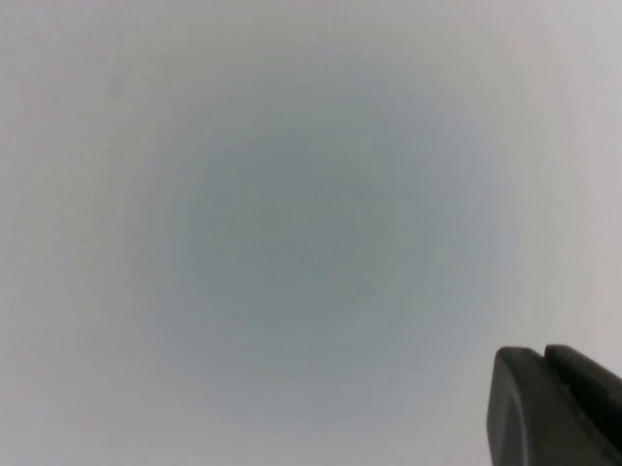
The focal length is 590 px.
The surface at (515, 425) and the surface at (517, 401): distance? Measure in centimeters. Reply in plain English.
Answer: It comes to 0.5 cm.
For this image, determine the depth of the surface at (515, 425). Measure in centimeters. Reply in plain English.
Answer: 9.4 cm.
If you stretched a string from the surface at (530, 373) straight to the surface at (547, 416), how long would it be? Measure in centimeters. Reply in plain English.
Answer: Somewhere around 1.4 cm.
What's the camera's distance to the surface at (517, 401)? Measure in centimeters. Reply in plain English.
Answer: It's 9.2 cm away.
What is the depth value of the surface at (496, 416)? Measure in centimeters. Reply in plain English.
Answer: That's 11.0 cm.
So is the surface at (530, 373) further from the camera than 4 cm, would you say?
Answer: Yes
